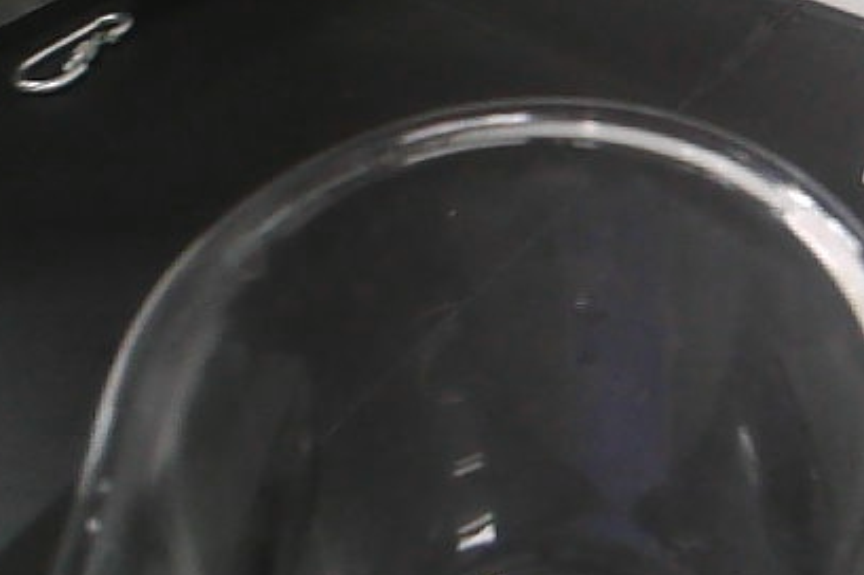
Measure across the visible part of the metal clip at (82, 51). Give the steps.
True span ≈ 8.9 cm
Edge pixels: (18, 88), (132, 23)
Apparent span = √((132 - 18)² + (88 - 23)²) = 131 px
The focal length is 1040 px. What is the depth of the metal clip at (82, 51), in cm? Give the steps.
Depth = focal length × true span / apparent span = 1040 × 8.9 / 131 = 70.7 cm
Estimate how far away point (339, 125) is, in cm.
65.2
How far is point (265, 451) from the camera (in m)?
0.10
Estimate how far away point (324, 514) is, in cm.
10.5
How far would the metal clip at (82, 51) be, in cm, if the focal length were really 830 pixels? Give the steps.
Depth = focal length × true span / apparent span = 830 × 8.9 / 131 = 56.4 cm
